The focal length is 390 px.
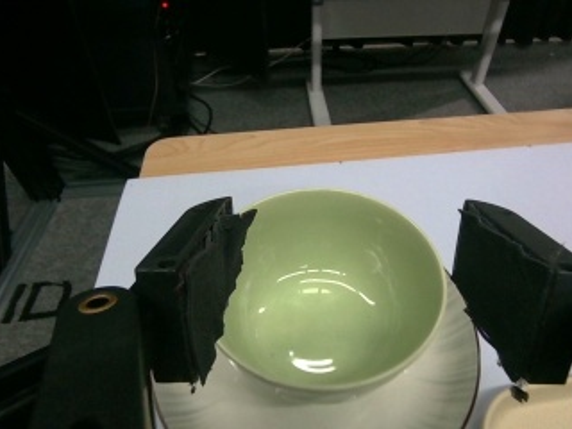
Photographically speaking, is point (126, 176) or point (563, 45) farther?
point (563, 45)

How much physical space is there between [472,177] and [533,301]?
0.312 meters

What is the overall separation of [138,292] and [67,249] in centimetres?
122.5

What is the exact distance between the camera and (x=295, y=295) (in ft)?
0.837

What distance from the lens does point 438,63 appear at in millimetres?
1897

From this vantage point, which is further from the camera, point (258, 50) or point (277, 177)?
point (258, 50)

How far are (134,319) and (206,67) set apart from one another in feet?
6.700

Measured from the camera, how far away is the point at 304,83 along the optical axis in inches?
70.27

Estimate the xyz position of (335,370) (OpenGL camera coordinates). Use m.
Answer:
(0.028, -0.089, -0.219)

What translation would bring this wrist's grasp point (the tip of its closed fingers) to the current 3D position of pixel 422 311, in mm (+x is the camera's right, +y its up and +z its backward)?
(52, -41, -78)

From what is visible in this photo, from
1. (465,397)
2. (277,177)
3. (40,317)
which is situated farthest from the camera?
(40,317)

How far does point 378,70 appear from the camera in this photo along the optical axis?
1.860 meters

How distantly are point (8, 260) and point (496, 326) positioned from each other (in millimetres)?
1289

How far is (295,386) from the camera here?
0.508 feet

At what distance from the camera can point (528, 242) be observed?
7.4 cm

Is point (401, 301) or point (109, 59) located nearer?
point (401, 301)

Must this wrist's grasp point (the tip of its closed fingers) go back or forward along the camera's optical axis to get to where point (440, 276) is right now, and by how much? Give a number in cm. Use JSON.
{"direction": "forward", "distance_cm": 7.5}

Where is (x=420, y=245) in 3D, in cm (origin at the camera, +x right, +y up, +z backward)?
(7.3, -1.7, -20.7)

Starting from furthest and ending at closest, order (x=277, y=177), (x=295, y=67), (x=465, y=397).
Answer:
1. (x=295, y=67)
2. (x=277, y=177)
3. (x=465, y=397)

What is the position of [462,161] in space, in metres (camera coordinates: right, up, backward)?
(0.172, 0.051, -0.367)

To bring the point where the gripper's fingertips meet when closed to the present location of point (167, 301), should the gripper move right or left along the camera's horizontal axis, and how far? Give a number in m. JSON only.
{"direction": "left", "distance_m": 0.038}

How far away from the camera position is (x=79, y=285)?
104.6cm

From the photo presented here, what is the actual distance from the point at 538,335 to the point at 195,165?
0.377 meters

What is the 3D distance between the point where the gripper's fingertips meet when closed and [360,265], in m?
0.136

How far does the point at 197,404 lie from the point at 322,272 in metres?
0.105

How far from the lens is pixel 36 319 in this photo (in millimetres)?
979

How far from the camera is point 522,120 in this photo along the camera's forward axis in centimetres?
45.2
